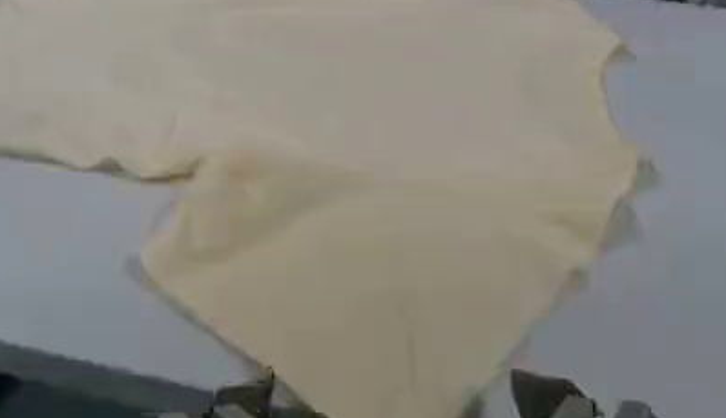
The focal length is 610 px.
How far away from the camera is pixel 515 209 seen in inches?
13.19

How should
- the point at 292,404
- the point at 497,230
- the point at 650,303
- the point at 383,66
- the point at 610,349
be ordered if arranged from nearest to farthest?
the point at 292,404 → the point at 610,349 → the point at 650,303 → the point at 497,230 → the point at 383,66

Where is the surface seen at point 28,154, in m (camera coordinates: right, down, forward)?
(-0.199, -0.032, 0.367)

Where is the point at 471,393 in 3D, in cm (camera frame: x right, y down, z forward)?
(4.3, 7.3, 23.4)

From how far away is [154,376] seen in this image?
0.24 metres

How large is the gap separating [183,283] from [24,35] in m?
0.35

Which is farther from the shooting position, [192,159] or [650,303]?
[192,159]

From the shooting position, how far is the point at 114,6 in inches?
22.54

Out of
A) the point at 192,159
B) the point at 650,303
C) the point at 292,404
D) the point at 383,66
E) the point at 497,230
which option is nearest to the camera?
the point at 292,404

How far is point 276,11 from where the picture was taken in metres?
0.58

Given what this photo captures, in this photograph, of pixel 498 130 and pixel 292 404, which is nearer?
pixel 292 404

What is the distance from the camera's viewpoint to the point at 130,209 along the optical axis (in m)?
0.33

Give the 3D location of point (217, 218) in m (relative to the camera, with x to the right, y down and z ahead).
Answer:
(-0.076, 0.005, 0.321)

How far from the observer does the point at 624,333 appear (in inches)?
10.37

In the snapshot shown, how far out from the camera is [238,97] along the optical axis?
0.43 meters

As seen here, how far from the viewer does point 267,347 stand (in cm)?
24.9

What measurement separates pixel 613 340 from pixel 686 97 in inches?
11.46

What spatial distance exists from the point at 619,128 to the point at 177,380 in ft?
1.11

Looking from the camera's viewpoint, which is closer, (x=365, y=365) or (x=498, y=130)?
(x=365, y=365)

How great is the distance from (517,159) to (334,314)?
0.17m

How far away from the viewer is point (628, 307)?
0.28 meters

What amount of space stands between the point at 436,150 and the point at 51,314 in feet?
0.77

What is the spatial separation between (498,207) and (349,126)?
0.404 feet
